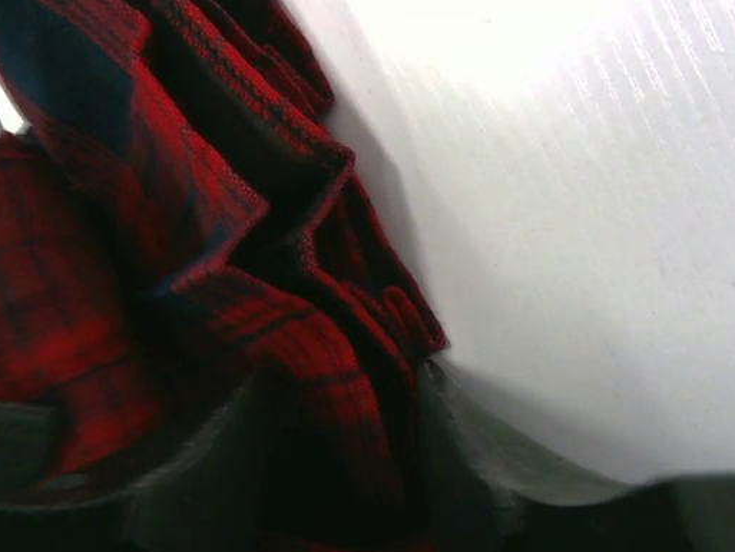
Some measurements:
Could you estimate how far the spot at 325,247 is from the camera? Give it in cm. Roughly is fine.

Its depth is about 13 centimeters.

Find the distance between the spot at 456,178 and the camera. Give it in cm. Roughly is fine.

12 centimeters from the camera.

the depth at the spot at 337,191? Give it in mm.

Looks like 130 millimeters.

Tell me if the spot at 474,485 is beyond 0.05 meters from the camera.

Yes.

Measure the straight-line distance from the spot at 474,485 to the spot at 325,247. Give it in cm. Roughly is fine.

7 centimeters

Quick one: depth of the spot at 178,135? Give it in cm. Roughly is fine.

13 centimeters, roughly.

